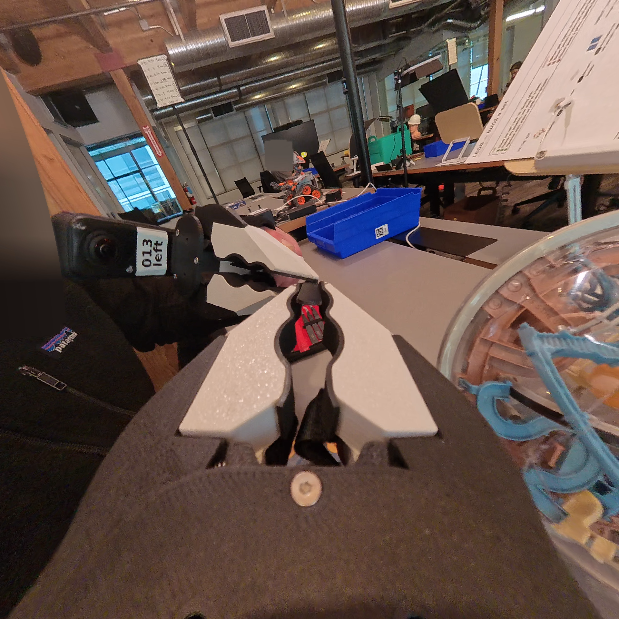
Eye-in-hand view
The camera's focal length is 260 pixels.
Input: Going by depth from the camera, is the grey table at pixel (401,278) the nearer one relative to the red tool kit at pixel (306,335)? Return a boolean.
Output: False
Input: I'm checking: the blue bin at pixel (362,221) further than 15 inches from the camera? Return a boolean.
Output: True
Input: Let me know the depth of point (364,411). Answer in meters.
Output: About 0.068 meters.
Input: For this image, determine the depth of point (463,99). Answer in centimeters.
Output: About 170.0 centimeters.
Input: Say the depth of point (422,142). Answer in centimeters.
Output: About 475.6 centimeters.
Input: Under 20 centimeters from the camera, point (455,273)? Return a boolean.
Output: False
